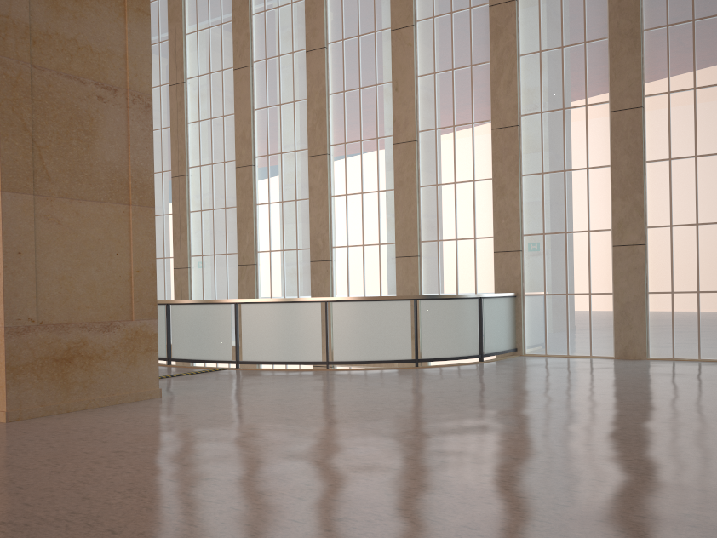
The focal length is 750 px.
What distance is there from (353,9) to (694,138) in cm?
1141

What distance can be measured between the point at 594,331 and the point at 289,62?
13643 millimetres

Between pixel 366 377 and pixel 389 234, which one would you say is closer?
pixel 366 377

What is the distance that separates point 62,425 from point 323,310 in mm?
14302

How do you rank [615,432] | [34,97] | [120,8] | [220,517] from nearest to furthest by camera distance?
[220,517] < [615,432] < [34,97] < [120,8]

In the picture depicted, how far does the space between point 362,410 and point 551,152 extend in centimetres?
1177

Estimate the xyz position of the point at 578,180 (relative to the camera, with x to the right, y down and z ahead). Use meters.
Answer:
(5.92, -2.39, 20.45)

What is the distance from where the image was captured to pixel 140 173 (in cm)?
1371

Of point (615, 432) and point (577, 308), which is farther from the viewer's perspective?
point (577, 308)

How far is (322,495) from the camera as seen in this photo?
6.89 metres

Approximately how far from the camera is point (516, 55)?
2133cm

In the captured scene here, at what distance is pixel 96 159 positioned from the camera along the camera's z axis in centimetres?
1297

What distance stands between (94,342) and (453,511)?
8.36 meters

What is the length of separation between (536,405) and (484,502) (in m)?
5.73

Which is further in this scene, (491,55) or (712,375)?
(491,55)

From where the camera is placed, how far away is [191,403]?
42.4 feet

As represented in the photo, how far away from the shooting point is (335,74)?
983 inches

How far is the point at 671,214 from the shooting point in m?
19.1

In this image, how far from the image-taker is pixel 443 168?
22693mm

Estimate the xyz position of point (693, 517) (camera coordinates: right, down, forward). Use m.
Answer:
(2.69, 2.00, 6.00)

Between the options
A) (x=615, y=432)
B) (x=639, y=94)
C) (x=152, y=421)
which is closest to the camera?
(x=615, y=432)

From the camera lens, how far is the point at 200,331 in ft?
63.8

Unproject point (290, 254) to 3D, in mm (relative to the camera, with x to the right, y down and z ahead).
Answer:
(-2325, -477, 25875)
